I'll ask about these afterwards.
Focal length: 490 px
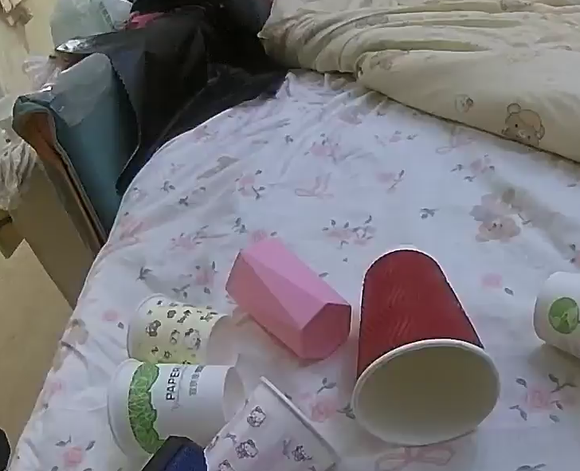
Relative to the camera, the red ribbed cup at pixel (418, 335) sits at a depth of 249 millimeters.
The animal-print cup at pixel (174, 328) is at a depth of 356 millimeters.
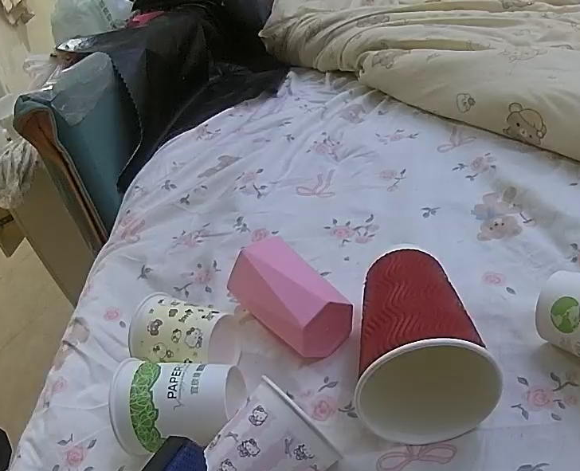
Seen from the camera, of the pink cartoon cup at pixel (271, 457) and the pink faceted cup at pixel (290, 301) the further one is the pink faceted cup.
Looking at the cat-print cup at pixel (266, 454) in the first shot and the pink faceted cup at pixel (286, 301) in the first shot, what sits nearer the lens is the cat-print cup.
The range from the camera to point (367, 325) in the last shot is 298 millimeters.
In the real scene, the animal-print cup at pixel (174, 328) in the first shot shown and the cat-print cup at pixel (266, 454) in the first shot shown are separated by 140 millimeters, point to point.
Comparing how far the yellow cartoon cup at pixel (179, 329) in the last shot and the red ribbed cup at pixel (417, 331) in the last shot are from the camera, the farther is the yellow cartoon cup.
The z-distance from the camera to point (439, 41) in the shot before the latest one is 674 millimeters.
